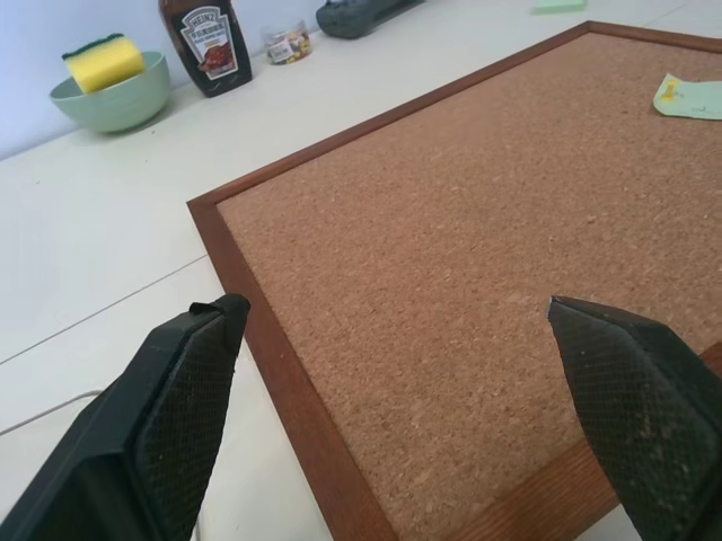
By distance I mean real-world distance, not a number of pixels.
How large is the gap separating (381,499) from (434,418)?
0.110ft

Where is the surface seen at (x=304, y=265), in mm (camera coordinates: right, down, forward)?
(-32, -6, 242)

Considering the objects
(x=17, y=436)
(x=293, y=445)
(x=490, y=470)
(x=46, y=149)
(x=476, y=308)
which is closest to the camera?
(x=490, y=470)

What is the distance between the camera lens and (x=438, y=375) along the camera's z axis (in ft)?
0.570

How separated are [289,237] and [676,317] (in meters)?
0.195

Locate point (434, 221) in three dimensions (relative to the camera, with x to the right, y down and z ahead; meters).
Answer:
(0.040, -0.031, 0.245)

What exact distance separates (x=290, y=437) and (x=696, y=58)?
0.376 m

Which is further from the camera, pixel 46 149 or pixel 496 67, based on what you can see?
pixel 46 149

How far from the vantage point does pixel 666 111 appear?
272 mm

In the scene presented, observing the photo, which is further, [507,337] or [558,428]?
[507,337]

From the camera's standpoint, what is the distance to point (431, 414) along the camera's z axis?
0.532 feet

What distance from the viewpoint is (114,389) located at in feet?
0.216

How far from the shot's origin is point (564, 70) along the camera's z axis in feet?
1.137

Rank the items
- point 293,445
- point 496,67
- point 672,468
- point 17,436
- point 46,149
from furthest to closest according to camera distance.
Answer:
point 46,149, point 496,67, point 17,436, point 293,445, point 672,468

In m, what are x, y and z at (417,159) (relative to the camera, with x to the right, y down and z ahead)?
(0.037, -0.079, 0.297)

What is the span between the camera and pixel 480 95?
34.7cm

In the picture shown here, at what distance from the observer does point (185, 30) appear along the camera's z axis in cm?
48.6

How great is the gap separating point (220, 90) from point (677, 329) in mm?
529

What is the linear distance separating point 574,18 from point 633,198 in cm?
33.7

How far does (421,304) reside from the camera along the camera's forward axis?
0.203 meters

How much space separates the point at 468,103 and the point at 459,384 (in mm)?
252

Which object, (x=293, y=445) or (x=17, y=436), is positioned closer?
(x=293, y=445)

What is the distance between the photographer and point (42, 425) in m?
0.217
